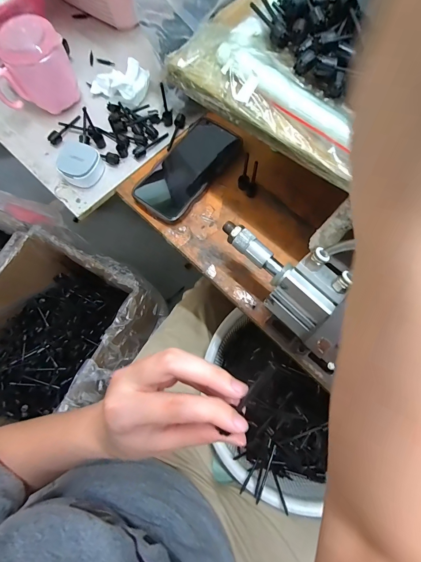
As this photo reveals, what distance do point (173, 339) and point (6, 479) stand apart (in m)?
0.299

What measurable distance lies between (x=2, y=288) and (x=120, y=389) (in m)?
0.646

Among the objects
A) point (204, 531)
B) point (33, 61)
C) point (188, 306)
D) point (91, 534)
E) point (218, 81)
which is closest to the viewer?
point (91, 534)

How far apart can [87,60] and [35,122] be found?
0.143m

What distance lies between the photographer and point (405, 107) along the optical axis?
2.71 inches

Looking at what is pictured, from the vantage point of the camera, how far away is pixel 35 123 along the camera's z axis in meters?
0.426

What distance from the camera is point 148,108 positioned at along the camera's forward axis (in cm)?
43.2

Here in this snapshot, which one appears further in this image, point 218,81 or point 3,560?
point 218,81

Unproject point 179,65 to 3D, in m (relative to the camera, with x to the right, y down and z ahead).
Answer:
(-0.031, -0.216, 0.285)

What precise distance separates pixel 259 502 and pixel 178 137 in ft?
1.837

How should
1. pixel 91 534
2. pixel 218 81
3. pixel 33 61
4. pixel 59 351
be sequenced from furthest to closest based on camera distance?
pixel 59 351 > pixel 33 61 > pixel 218 81 > pixel 91 534

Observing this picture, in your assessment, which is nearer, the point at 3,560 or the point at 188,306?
the point at 3,560

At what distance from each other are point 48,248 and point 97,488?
57.2 cm

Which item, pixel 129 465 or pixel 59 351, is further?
pixel 59 351

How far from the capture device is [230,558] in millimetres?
343

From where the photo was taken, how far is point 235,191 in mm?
393

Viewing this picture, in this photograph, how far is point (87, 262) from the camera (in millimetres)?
660

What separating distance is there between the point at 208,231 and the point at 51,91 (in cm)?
31.0

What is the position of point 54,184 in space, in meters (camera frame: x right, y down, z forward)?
(-0.221, -0.136, 0.403)

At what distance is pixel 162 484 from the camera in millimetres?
355

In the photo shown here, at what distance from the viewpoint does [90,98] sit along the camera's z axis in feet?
1.511

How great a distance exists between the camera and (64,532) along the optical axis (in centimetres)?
20.6

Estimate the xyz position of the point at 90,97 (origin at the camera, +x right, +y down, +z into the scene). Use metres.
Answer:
(-0.194, -0.298, 0.461)
